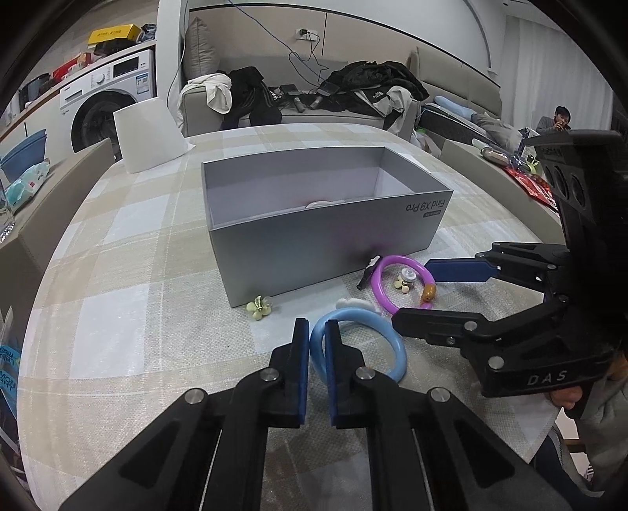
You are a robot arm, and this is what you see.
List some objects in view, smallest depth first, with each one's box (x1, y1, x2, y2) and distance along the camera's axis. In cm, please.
- gray cardboard box: [203, 147, 453, 307]; 12.0 cm
- yellow flower hair clip: [246, 295, 272, 320]; 14.4 cm
- yellow flower hair clip: [394, 268, 417, 294]; 17.0 cm
- white paper roll: [114, 97, 194, 173]; 28.0 cm
- gray sofa: [181, 56, 420, 140]; 84.6 cm
- black jacket: [222, 66, 282, 130]; 98.5 cm
- black jacket: [327, 61, 429, 101]; 110.3 cm

